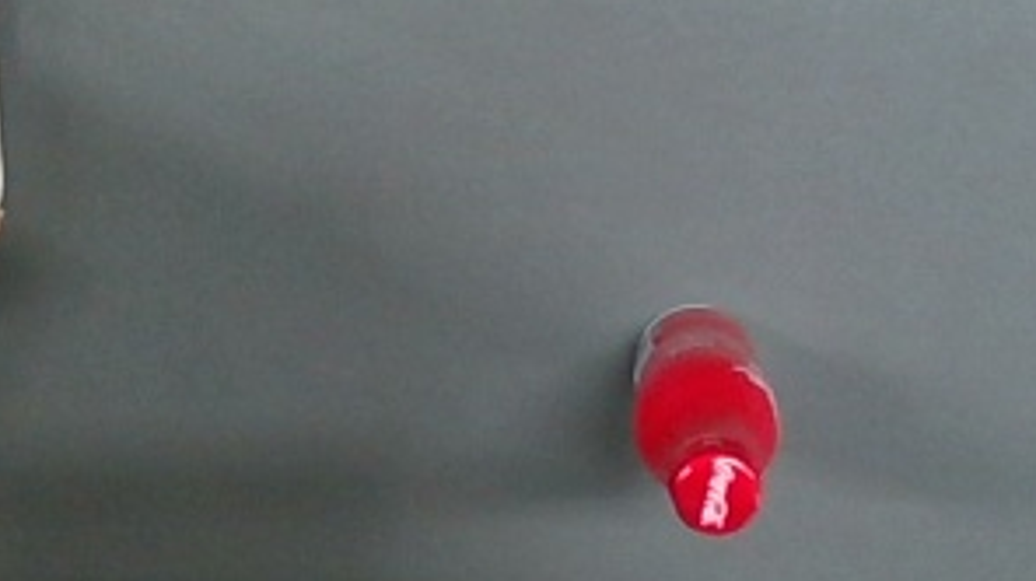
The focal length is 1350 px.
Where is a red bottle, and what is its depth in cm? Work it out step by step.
Pixel: (708, 428)
Edge pixels: (631, 420), (778, 420)
Size in the image = 778 - 631 = 147 px
Physical size ~ 5.1 cm
Depth = focal length * physical size / size in the image = 1350 * 5.1 / 147 = 46.8 cm
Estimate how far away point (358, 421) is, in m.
0.61
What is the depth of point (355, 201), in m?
0.59
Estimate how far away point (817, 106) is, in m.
0.57
